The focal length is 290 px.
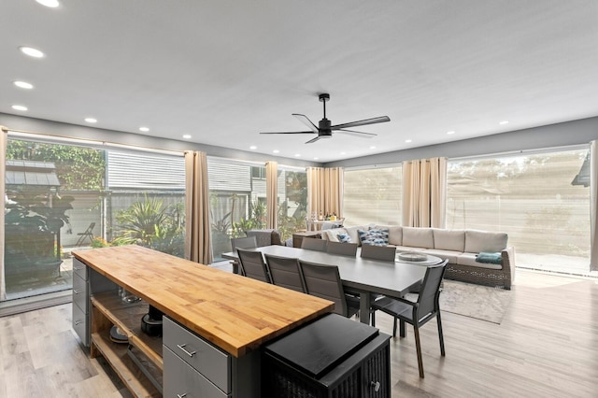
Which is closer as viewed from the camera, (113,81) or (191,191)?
(113,81)

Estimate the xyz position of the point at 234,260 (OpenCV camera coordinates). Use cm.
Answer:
(-73, 69, 328)

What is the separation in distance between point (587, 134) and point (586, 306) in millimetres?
2752

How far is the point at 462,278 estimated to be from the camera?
486 centimetres

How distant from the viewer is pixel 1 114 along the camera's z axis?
390 cm

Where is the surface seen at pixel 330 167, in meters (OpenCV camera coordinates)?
(0.96, -0.96, 8.92)

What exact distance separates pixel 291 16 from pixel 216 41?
65 cm

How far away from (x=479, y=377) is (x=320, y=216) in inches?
256

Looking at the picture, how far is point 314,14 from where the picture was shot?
1.90 meters

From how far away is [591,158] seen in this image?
179 inches

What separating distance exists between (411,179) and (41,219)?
22.9ft

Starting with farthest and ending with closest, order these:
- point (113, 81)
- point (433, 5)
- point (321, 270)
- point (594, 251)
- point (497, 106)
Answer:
point (594, 251) > point (497, 106) > point (113, 81) > point (321, 270) > point (433, 5)

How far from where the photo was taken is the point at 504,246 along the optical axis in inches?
193

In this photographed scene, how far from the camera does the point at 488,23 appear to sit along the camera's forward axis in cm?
201

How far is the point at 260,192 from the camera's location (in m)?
7.42

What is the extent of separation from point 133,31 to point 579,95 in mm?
4767

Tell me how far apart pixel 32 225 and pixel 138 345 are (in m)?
3.88

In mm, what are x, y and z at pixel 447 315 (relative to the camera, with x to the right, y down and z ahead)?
(1761, 1383, 3465)

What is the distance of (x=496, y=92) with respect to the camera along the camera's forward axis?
3.32m

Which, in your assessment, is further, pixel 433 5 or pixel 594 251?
pixel 594 251

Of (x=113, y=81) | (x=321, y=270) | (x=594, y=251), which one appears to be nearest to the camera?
(x=321, y=270)

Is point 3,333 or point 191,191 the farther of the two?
point 191,191

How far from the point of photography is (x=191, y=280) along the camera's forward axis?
5.89ft
